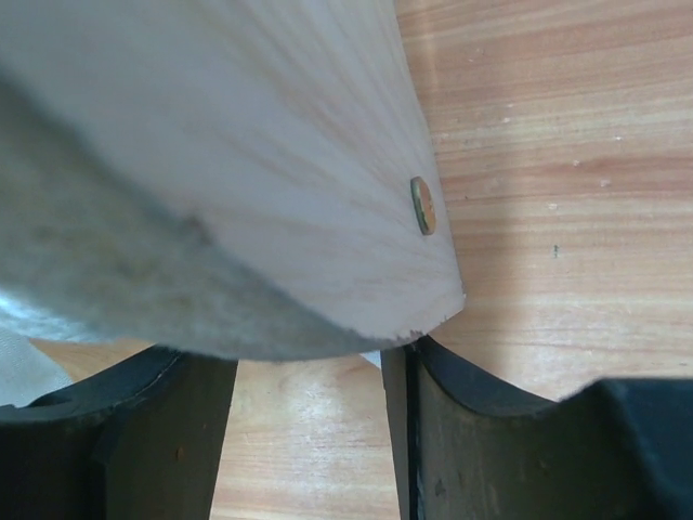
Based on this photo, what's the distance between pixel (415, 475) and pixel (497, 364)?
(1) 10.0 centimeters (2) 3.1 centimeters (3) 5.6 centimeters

(1)

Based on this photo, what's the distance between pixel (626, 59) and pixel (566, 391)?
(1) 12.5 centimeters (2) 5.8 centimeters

(1)

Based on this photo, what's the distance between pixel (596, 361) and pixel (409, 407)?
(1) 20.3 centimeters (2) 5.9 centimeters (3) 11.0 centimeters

(3)

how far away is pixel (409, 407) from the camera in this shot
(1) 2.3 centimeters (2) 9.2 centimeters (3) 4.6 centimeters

(2)

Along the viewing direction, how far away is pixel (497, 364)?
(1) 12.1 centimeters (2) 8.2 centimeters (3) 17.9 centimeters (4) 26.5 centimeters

(3)

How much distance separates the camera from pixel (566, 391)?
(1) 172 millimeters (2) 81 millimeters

(1)

